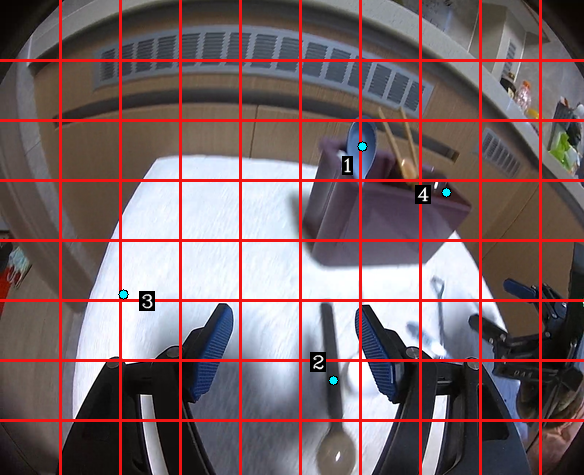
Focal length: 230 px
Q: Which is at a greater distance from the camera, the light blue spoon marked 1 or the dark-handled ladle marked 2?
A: light blue spoon
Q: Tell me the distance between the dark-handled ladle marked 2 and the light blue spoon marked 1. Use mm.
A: 219
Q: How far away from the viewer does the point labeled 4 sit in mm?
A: 244
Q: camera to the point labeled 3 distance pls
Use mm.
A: 160
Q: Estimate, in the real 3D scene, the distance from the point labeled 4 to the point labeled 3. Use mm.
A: 390
